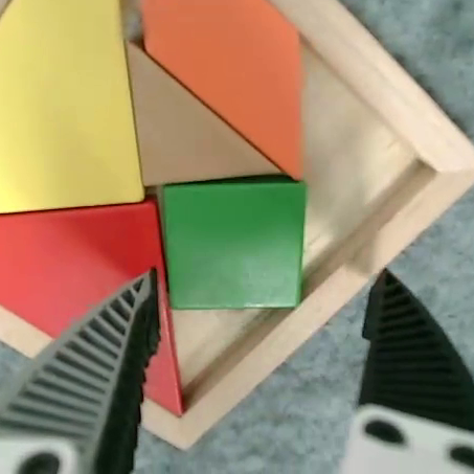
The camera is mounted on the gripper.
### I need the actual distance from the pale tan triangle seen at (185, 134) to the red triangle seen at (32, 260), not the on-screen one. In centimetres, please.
5 cm

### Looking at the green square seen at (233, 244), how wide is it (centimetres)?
4 cm

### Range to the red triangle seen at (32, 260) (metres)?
0.13 m

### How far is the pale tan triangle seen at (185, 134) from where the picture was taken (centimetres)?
11 cm

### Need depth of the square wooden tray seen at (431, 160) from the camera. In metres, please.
0.12 m

